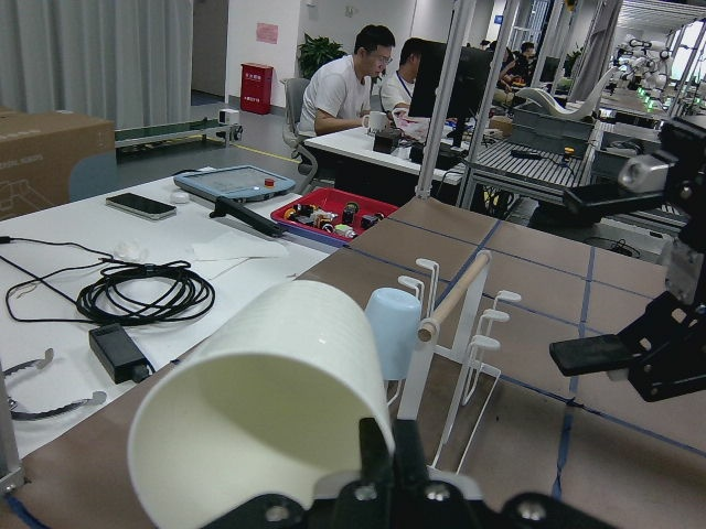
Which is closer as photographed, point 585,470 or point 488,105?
point 585,470

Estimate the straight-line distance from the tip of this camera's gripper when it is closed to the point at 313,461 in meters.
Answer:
0.040

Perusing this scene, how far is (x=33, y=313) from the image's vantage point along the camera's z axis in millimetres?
822

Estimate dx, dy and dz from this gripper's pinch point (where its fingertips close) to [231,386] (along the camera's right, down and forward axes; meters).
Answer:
(-0.061, -0.011, 0.038)

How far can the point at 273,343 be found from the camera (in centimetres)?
14.4

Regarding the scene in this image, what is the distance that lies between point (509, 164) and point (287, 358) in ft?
6.533

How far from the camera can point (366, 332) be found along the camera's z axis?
19.7 centimetres

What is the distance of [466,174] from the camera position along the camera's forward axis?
1.913 metres

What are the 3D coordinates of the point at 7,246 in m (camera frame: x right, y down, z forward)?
(-0.685, -0.040, 1.003)

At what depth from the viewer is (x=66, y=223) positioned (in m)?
1.132

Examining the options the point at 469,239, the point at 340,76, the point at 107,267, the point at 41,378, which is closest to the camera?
the point at 41,378

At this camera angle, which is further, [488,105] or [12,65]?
[12,65]

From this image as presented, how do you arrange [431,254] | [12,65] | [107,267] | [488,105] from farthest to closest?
[12,65], [488,105], [431,254], [107,267]

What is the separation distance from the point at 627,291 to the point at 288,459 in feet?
3.485

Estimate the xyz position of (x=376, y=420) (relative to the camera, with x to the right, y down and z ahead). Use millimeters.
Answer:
(6, 43, 144)

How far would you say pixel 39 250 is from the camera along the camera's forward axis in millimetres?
1005

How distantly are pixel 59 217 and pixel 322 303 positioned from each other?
46.12 inches

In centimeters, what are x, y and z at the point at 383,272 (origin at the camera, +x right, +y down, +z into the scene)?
(5.3, 1.2, 97.6)

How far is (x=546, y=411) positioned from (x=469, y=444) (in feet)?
0.465

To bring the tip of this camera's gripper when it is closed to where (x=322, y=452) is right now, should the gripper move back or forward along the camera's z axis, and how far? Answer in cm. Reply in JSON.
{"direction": "forward", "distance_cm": 2.7}

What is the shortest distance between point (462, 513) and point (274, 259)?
1.037m

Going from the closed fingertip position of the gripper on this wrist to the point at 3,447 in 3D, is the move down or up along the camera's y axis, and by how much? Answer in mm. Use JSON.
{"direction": "down", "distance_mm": 96}

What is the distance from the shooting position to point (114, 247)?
41.84 inches

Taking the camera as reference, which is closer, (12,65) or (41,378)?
(41,378)

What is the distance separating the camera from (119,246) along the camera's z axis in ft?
3.457

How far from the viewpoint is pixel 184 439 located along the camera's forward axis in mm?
174

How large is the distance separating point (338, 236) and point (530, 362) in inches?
22.46
